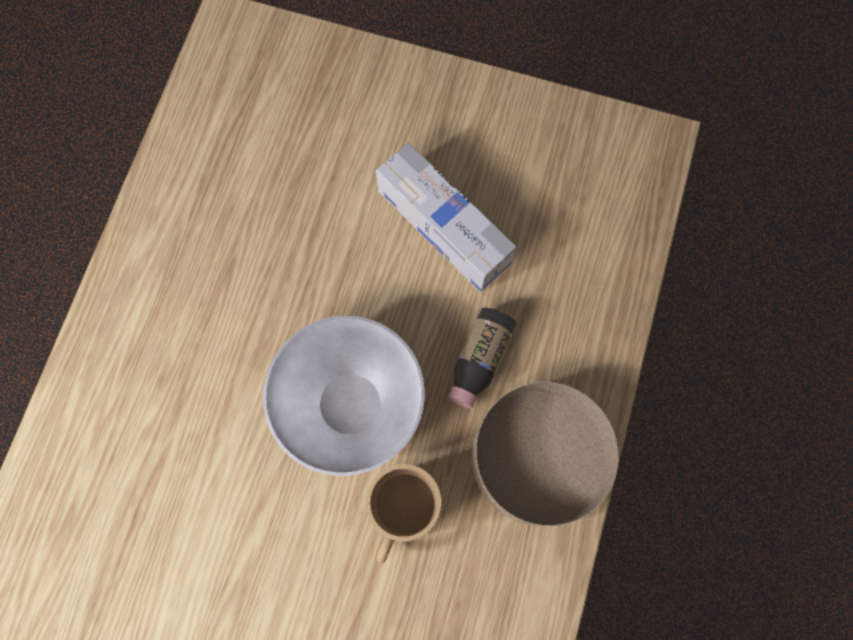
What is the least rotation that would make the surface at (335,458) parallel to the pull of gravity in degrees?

34 deg.

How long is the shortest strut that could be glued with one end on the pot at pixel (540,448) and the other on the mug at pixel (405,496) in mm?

46 millimeters.

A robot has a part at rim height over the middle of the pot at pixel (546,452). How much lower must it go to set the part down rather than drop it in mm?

60 millimeters.

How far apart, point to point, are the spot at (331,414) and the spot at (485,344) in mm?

195 millimeters.

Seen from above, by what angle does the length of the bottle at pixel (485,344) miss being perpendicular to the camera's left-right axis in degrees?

24 deg.

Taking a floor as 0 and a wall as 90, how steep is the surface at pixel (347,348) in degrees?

52 deg.

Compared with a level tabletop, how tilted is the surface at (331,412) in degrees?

0 deg.

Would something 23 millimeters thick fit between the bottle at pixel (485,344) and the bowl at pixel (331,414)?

Yes.

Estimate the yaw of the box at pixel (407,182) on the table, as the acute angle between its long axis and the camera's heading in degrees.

44 deg.

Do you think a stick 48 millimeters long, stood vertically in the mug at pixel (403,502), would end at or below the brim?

Yes.

